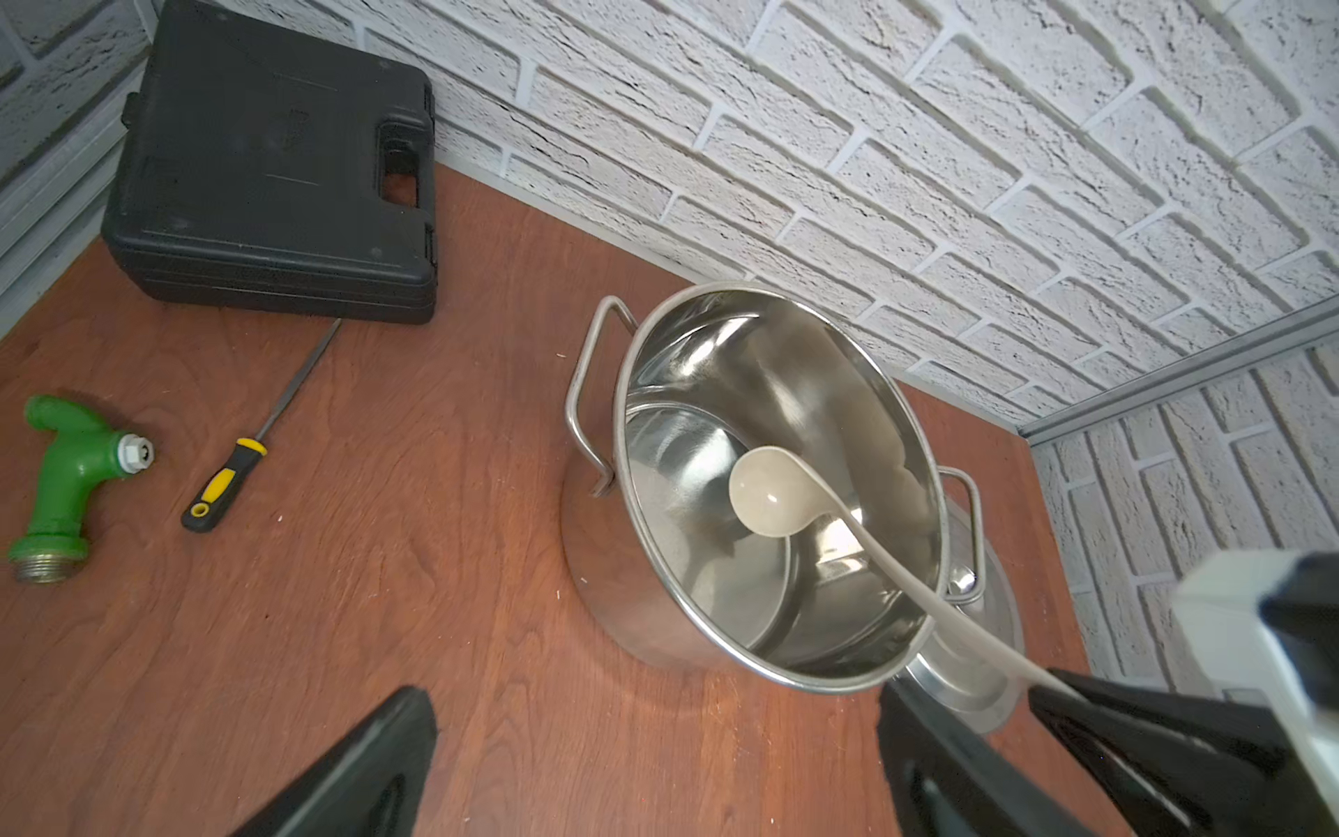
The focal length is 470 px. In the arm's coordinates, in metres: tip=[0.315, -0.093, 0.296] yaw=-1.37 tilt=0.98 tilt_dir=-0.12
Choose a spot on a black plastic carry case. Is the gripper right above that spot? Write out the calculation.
Black plastic carry case: pixel (268, 166)
Spot straight below the gripper: (480, 675)
Gap right in the image ~ -0.203 m
Gap up in the image ~ 0.312 m
Image right, in the arm's axes = (cos(yaw), sin(yaw)) = (cos(-1.37), sin(-1.37)) = (0.199, -0.980)
Image up, in the arm's axes = (-sin(yaw), cos(yaw)) = (0.980, 0.199)
Move = gap right * image right + gap up * image up = -0.203 * (0.199, -0.980) + 0.312 * (0.980, 0.199) = (0.265, 0.261) m
New position = tip + move = (0.315, -0.093) + (0.265, 0.261) = (0.580, 0.168) m
Length of the move = sqrt(0.265**2 + 0.261**2) = 0.372 m
Lined up (within 0.02 m)? 0.372 >= 0.02, so no
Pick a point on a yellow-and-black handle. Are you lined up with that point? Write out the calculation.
Yellow-and-black handle: pixel (224, 484)
Spot straight below the gripper: (480, 675)
Gap right in the image ~ -0.177 m
Gap up in the image ~ 0.105 m
Image right, in the arm's axes = (cos(yaw), sin(yaw)) = (cos(-1.37), sin(-1.37)) = (0.199, -0.980)
Image up, in the arm's axes = (-sin(yaw), cos(yaw)) = (0.980, 0.199)
Move = gap right * image right + gap up * image up = -0.177 * (0.199, -0.980) + 0.105 * (0.980, 0.199) = (0.068, 0.194) m
New position = tip + move = (0.315, -0.093) + (0.068, 0.194) = (0.383, 0.101) m
Length of the move = sqrt(0.068**2 + 0.194**2) = 0.206 m
Lined up (within 0.02 m)? 0.206 >= 0.02, so no
